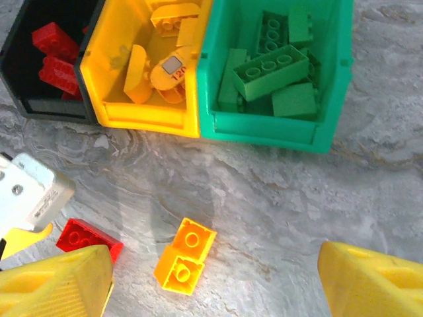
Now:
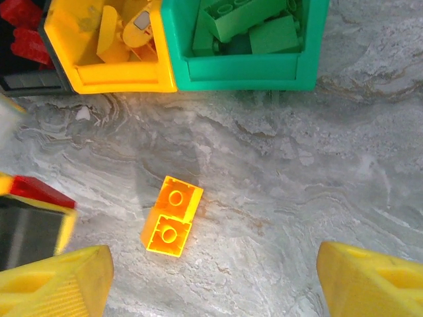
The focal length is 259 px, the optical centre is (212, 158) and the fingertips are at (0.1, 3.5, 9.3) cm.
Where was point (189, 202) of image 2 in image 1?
[205, 245]
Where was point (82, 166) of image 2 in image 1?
[98, 194]
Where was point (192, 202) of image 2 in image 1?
[207, 245]
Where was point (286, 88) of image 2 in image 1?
[303, 150]
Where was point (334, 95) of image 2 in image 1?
[343, 157]
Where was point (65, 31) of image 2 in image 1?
[98, 70]
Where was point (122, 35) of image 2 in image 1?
[150, 76]
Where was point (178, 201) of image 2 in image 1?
[194, 243]
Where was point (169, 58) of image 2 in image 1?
[197, 110]
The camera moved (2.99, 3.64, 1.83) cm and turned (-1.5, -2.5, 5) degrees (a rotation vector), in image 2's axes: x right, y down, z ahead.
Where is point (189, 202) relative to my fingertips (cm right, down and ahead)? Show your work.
In image 1: (205, 245)
Lens distortion: small
With the camera's turn undone = (205, 245) rotated by (1.5, 2.5, -5) degrees = (224, 237)
Shift in x = 224 - 189 = 35 px
Pixels from centre = 224 - 212 = 12 px
Depth = (focal length * move right - pixels from centre * move ahead) / shift = (259 * 2.99 - 12 * 1.83) / 35 = (774.41 - 21.96) / 35 = 752.45 / 35 = 21.5 cm
Right of the camera = (x - centre x) * depth / focal length = (189 - 212) * 21.5 / 259 = -1.9 cm
Down from the camera = (y - centre y) * depth / focal length = (202 - 158) * 21.5 / 259 = 3.7 cm
From the fingertips = (right, down, depth) - fingertips = (-1.9, 3.7, 21.5) - (0.1, 3.5, 9.3) = (-2.0, 0.2, 12.2) cm
Between the fingers? no
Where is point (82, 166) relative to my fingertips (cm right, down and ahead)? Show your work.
In image 1: (98, 194)
Lens distortion: small
With the camera's turn undone = (98, 194) rotated by (1.5, 2.5, -5) degrees = (115, 196)
Shift in x = 115 - 82 = 33 px
Pixels from centre = 115 - 212 = -97 px
Depth = (focal length * move right - pixels from centre * move ahead) / shift = (259 * 2.99 - (-97) * 1.83) / 33 = (774.41 - (-177.51)) / 33 = 951.92 / 33 = 28.8 cm
Right of the camera = (x - centre x) * depth / focal length = (82 - 212) * 28.8 / 259 = -14.5 cm
Down from the camera = (y - centre y) * depth / focal length = (166 - 158) * 28.8 / 259 = 0.9 cm
From the fingertips = (right, down, depth) - fingertips = (-14.5, 0.9, 28.8) - (0.1, 3.5, 9.3) = (-14.6, -2.6, 19.5) cm
Between the fingers? no
